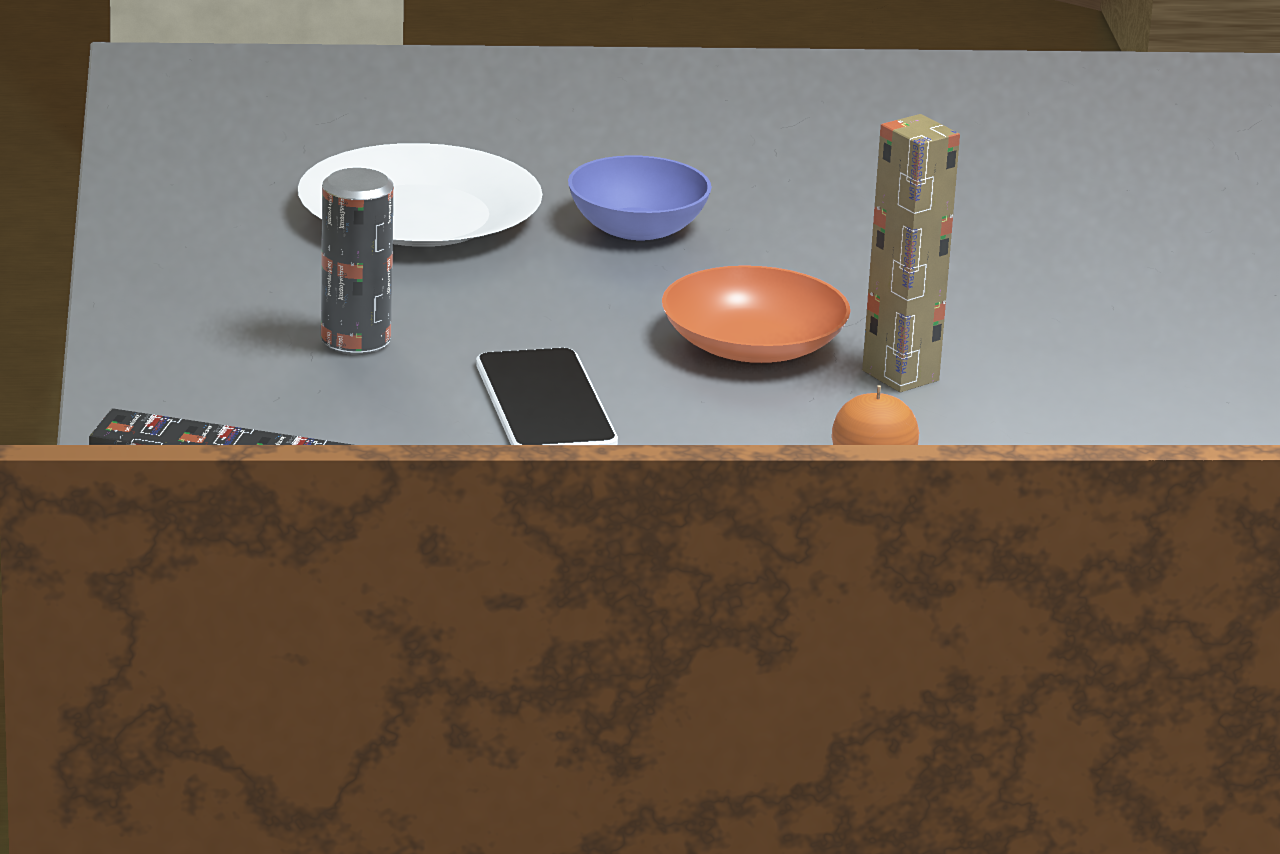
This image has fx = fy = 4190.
Estimate the camera's range to the phone at [545, 398]. Use meters.
3.09
If you stretched a string from the bowl at [639, 195] straight to the phone at [545, 398], how long would it be? Use meters.
0.38
Check: the plate at [437, 190] nearer than 2 meters to camera? Write 1 for yes and 0 for no.
0
What distance separates the spot at [908, 154] from the camera? Use meters.
3.06
Can you tell how much farther the camera is from the spot at [690, 38] than from the spot at [868, 393]? Use meters.
2.78
Is the spot at [428, 30] or is the spot at [514, 205] the farther one from the camera?
spot at [428, 30]
